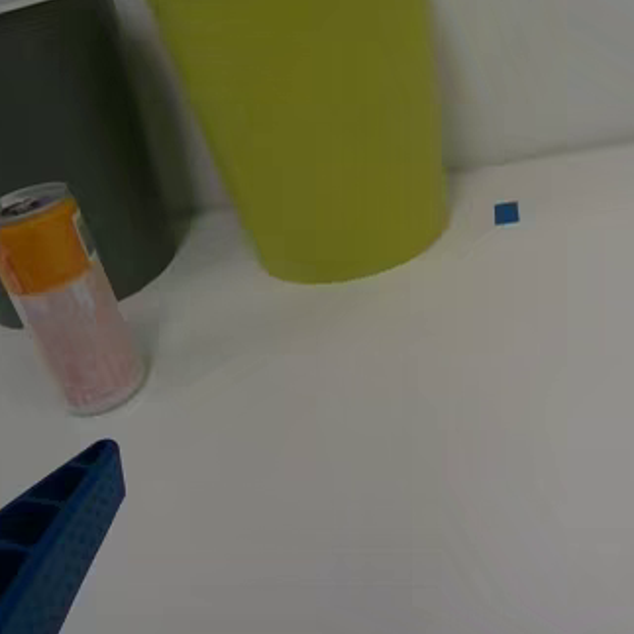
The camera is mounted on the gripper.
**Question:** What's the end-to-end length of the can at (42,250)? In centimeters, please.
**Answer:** 13.8 cm

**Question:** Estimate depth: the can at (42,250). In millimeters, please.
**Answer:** 417 mm

